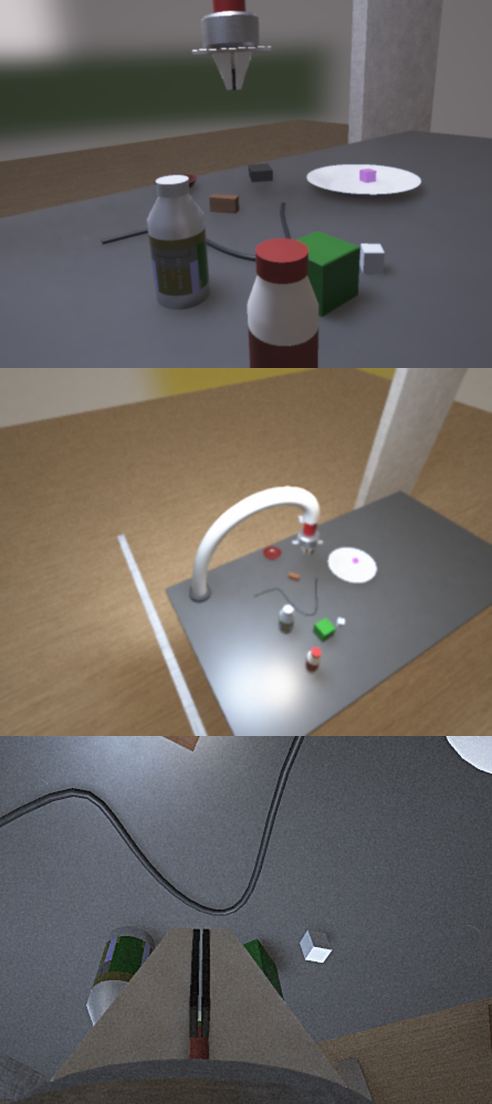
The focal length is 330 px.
- depth at the bottle at column 117, row 966: 12.7 inches.
- the bottle at column 117, row 966 lateral offset from jaws: 3.2 inches left.
